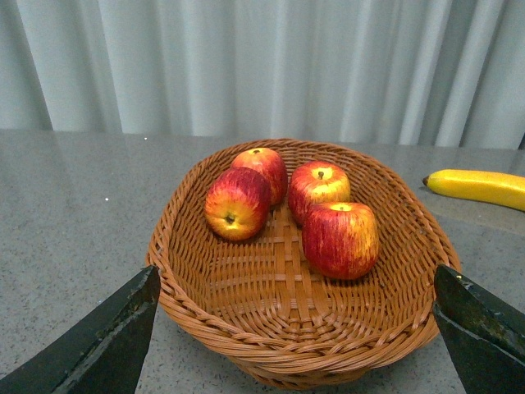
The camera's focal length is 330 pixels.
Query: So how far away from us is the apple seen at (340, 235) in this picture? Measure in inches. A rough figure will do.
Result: Depth: 10 inches.
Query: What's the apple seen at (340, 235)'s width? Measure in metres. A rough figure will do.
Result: roughly 0.06 metres
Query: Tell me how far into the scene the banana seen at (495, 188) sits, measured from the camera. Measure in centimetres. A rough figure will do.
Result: That's 43 centimetres.
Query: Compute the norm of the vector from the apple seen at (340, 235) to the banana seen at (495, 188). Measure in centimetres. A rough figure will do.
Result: Roughly 31 centimetres in a straight line.
